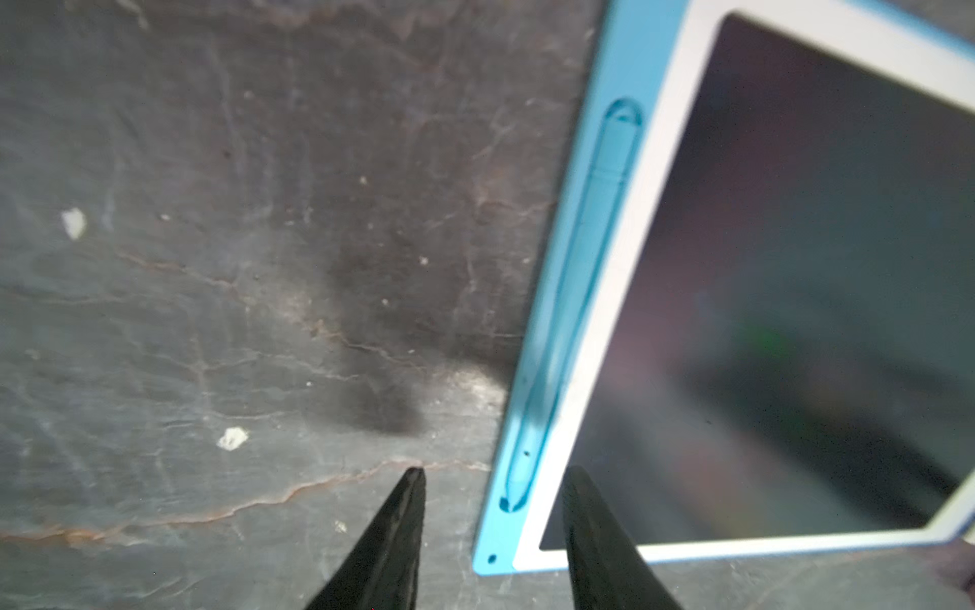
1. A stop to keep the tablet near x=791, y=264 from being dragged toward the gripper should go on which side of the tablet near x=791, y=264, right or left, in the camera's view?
Left
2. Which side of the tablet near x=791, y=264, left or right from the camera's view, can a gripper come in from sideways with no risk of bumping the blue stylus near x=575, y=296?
Right
